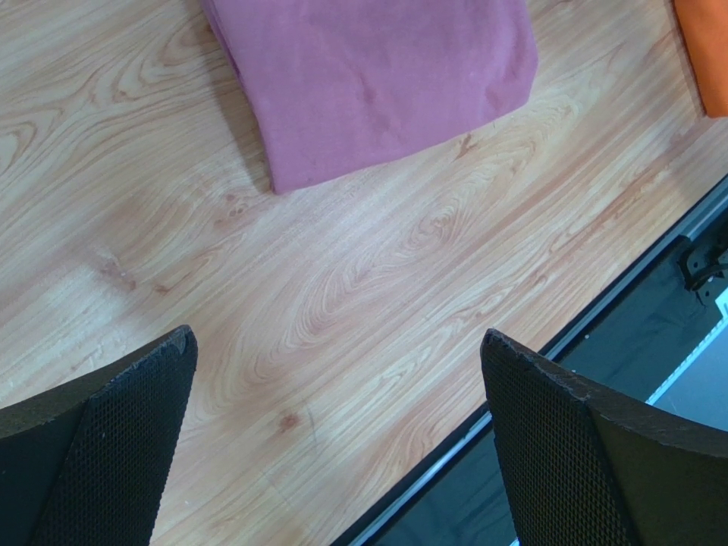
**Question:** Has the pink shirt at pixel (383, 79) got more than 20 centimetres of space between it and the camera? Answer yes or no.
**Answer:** Yes

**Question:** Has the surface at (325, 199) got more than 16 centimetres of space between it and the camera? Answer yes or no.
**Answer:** Yes

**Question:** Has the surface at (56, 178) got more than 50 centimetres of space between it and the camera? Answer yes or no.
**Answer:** No

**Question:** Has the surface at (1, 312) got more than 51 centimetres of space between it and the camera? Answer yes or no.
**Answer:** No

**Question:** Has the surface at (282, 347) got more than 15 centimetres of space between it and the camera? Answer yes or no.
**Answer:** Yes

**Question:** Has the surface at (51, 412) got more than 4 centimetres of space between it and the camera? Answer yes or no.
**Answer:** Yes

